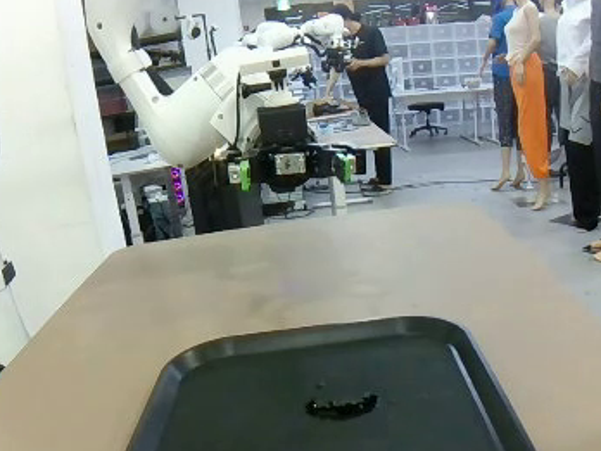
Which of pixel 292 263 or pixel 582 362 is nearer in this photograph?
pixel 582 362

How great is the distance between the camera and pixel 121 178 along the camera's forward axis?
10.081ft

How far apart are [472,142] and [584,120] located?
111.99 inches

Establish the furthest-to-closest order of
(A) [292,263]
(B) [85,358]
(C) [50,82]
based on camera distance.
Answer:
(C) [50,82]
(A) [292,263]
(B) [85,358]

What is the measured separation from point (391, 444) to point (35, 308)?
1838 mm

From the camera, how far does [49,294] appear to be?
1.938 m

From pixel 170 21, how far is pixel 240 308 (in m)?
5.571

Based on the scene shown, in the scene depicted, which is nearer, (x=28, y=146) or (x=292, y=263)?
(x=292, y=263)

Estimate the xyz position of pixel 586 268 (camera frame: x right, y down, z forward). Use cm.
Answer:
(143.9, 19.2, 295.0)

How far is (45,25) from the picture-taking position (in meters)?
1.746

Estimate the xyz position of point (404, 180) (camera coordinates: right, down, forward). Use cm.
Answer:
(86.4, -38.1, 517.4)

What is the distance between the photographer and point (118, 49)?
74.5 centimetres

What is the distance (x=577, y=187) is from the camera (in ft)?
11.602

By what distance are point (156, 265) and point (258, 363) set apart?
15.87 inches

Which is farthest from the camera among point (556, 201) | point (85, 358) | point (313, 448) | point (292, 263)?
point (556, 201)

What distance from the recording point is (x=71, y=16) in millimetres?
1845

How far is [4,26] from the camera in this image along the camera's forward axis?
1.726m

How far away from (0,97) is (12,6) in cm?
28.7

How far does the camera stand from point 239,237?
94.4 centimetres

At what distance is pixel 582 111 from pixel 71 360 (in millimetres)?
3417

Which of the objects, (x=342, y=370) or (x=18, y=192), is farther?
(x=18, y=192)

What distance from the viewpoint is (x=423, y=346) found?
19.30 inches

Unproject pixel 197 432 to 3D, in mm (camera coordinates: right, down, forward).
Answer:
(-72, 144, 420)
